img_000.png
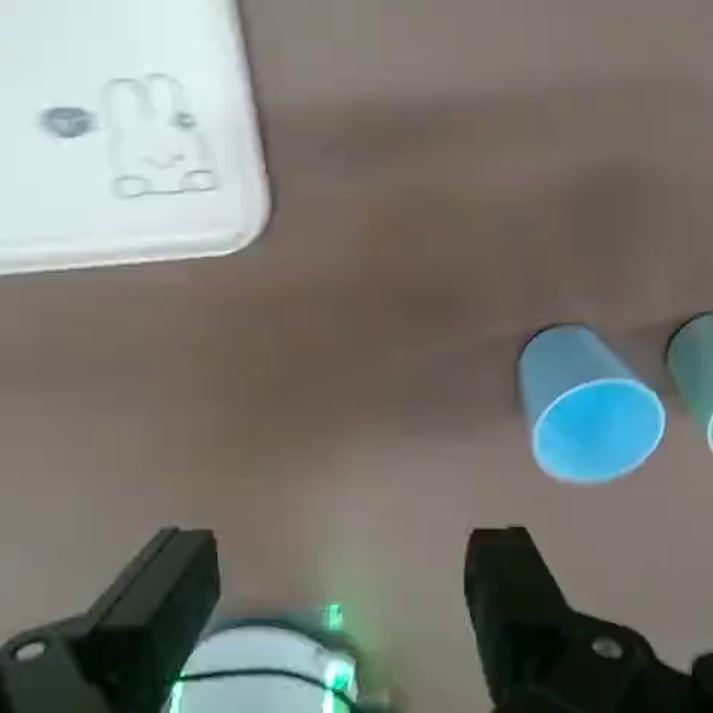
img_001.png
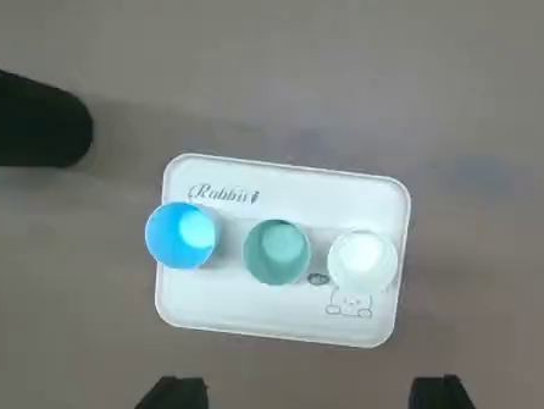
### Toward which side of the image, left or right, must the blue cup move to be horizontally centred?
right

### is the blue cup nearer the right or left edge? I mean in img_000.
right

